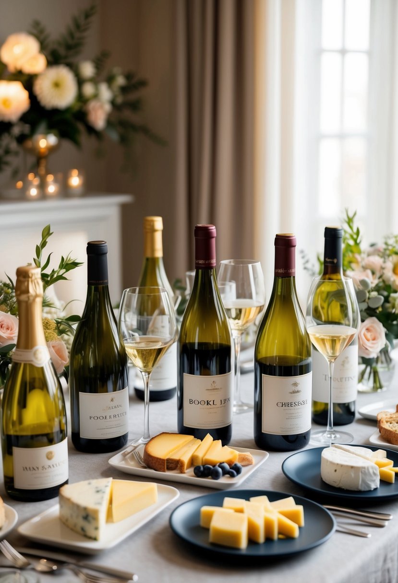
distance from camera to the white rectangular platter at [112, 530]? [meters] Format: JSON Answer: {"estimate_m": 1.23}
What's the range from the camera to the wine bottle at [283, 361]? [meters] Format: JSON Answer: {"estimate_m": 1.47}
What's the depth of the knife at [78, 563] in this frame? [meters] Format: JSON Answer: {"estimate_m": 1.18}
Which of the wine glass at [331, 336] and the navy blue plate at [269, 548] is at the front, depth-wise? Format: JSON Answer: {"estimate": "navy blue plate"}
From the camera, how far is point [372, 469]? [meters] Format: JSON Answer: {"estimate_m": 1.33}
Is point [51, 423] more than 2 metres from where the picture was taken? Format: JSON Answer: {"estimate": false}
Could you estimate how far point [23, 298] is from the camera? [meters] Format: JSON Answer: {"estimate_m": 1.24}
